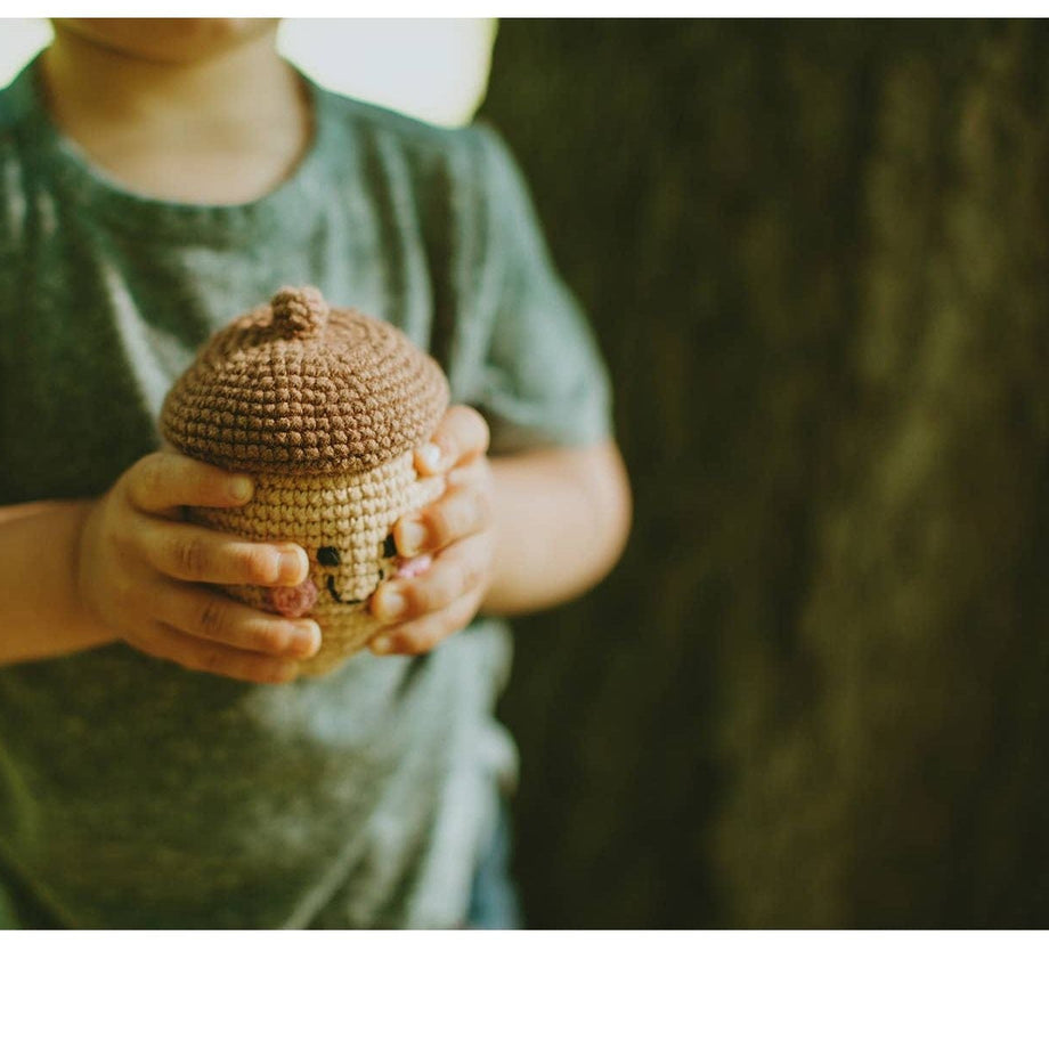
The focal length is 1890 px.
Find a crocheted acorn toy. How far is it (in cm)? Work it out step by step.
Position in the image: (315, 449)
Edge pixels: (282, 291), (356, 650)
Apparent size = sqrt((356 - 282)^2 + (650 - 291)^2) = 367 px
Physical size: about 11.3 cm
Distance from the camera = focal length * physical size / apparent size = 1890 * 11.3 / 367 = 58.2 cm
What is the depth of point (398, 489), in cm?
59.2
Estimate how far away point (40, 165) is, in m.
0.668
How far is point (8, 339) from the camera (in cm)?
66.6
